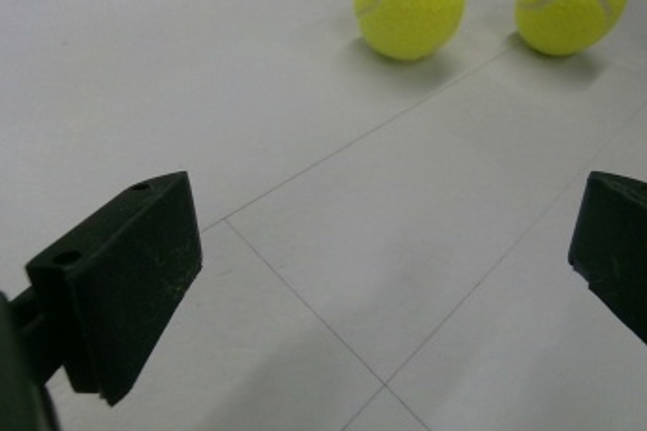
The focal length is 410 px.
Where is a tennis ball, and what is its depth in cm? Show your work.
Position in the image: (407, 27)
Edge pixels: (362, 30), (454, 30)
Size in pixels = 454 - 362 = 92 px
Physical size ~ 5.3 cm
Depth = focal length * physical size / size in pixels = 410 * 5.3 / 92 = 23.6 cm
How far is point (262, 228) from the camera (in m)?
0.17
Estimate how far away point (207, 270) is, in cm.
15.5
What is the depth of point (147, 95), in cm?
21.2
